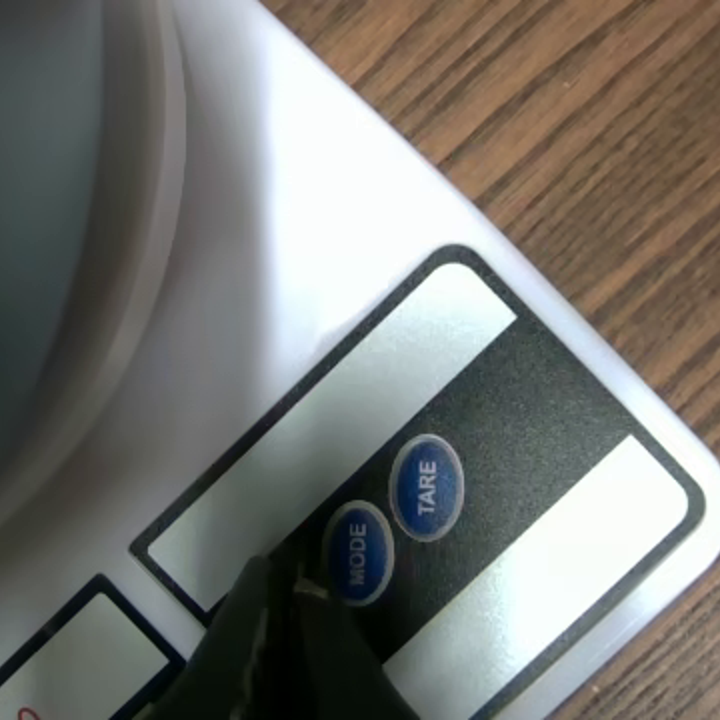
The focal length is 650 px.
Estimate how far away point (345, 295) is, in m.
0.097
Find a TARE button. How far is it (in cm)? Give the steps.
Pixel: (427, 477)
Edge pixels: (427, 435), (427, 541)
Apparent size = 541 - 435 = 106 px
Physical size ~ 1.6 cm
Depth = focal length * physical size / apparent size = 650 * 1.6 / 106 = 9.8 cm
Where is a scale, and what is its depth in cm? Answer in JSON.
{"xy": [361, 337], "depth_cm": 9.7}
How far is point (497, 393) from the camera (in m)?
0.096
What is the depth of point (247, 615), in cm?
7.4
